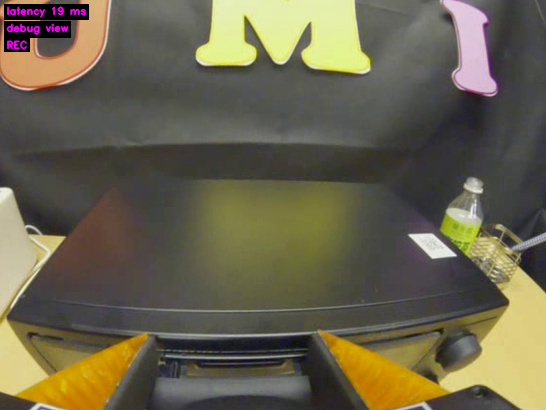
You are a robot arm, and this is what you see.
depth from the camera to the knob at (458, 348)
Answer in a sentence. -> The distance between the lens and the knob at (458, 348) is 164 millimetres.
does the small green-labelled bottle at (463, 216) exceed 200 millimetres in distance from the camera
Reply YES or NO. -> YES
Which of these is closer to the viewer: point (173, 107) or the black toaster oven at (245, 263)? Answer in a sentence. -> Of the black toaster oven at (245, 263) and point (173, 107), the one nearer the lens is the black toaster oven at (245, 263).
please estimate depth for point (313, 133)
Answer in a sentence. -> The camera is separated from point (313, 133) by 569 millimetres.
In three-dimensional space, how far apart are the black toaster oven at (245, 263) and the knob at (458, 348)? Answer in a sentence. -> The black toaster oven at (245, 263) and the knob at (458, 348) sit about 160 millimetres from each other.
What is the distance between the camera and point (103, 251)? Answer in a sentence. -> The distance between the camera and point (103, 251) comes out to 188 millimetres.
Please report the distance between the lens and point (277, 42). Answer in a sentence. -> The camera sees point (277, 42) at a depth of 517 millimetres.
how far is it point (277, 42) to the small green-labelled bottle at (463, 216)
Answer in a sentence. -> The vector from point (277, 42) to the small green-labelled bottle at (463, 216) has a length of 458 millimetres.
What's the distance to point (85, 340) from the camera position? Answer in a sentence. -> Along the camera's viewing axis, point (85, 340) is 127 millimetres out.
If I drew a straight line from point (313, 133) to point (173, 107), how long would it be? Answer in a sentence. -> Point (313, 133) and point (173, 107) sit about 257 millimetres from each other.
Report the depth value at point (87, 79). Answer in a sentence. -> Point (87, 79) has a depth from the camera of 468 millimetres.
